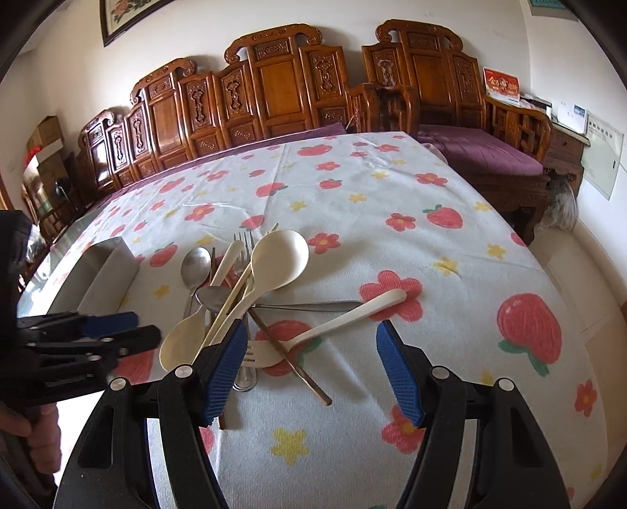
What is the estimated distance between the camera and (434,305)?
18.1cm

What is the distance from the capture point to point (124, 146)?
3.641 ft

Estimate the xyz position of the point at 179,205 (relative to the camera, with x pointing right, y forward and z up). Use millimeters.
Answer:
(-263, 418, 117)

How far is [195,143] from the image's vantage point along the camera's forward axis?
1135 mm

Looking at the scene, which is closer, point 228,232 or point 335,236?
point 335,236

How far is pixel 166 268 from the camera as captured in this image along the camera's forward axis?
27.8cm

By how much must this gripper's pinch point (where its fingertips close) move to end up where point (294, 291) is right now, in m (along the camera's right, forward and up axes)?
(-0.017, 0.088, 0.012)

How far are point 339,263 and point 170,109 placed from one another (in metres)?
1.471

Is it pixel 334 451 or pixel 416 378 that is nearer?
pixel 416 378

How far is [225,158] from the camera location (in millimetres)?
595

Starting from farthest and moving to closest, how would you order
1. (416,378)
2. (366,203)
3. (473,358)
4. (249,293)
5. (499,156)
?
(499,156) → (366,203) → (249,293) → (473,358) → (416,378)

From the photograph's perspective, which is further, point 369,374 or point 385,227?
point 385,227

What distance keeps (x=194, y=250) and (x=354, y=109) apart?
90.7 centimetres

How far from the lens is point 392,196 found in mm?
310

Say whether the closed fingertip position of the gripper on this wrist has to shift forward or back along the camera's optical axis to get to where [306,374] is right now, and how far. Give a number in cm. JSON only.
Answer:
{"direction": "forward", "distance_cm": 2.9}

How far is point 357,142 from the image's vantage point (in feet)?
1.672

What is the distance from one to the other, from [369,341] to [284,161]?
0.417 m

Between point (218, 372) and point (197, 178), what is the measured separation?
0.565 metres

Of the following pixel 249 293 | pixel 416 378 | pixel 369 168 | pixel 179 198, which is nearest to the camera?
pixel 416 378

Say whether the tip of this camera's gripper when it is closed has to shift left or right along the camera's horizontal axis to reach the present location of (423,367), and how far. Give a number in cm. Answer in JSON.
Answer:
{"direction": "right", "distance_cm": 4.0}

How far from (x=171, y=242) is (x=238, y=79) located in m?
1.149

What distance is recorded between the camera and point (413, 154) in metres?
0.419

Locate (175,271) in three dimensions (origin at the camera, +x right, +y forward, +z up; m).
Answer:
(-0.172, 0.270, -0.009)

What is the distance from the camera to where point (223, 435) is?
130mm

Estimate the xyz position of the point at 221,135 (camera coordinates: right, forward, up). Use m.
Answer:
(-0.491, 1.116, 0.702)

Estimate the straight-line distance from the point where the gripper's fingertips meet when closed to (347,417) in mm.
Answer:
66

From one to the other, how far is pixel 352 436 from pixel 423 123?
136.0 centimetres
